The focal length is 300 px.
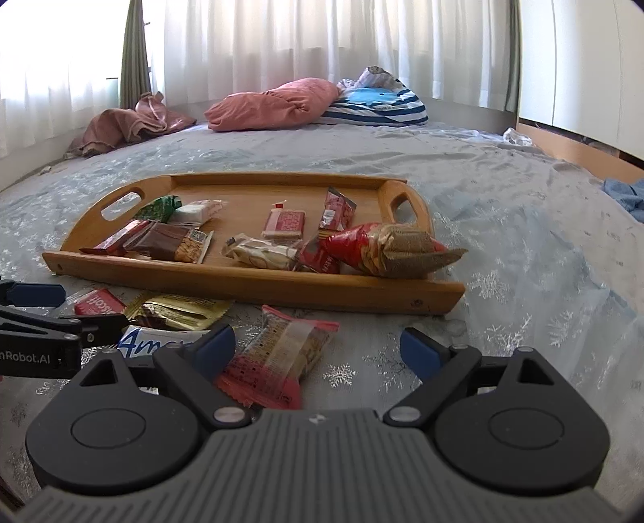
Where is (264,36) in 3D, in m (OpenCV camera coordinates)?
(-0.309, -1.245, 1.341)

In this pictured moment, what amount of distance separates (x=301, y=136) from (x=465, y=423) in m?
0.933

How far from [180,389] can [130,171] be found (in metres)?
0.639

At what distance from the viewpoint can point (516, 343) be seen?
6.07 inches

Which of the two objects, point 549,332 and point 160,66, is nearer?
point 549,332

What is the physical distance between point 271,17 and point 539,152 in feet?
4.951

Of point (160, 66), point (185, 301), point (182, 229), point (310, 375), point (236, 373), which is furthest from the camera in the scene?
point (160, 66)

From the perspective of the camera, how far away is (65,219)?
32.3 centimetres

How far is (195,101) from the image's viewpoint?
154.8 centimetres

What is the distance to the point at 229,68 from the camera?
4.755ft

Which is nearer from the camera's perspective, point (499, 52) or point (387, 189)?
point (387, 189)

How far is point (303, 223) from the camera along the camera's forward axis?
28.6 centimetres

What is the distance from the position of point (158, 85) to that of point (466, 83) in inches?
73.07

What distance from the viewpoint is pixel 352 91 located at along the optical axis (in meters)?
1.251

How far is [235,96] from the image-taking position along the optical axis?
1.087 metres

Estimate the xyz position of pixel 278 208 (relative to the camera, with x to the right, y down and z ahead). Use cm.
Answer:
(-4.3, -5.0, 31.2)

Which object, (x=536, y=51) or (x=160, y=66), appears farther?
(x=160, y=66)

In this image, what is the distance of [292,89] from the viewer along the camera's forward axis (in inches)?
42.81

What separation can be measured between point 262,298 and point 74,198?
492mm

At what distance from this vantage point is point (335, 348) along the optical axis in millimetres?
167

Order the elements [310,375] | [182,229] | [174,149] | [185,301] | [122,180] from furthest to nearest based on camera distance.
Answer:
[174,149], [122,180], [182,229], [185,301], [310,375]

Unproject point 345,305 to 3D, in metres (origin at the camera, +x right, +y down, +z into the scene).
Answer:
(0.017, 0.031, 0.191)

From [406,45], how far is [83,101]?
5.866ft
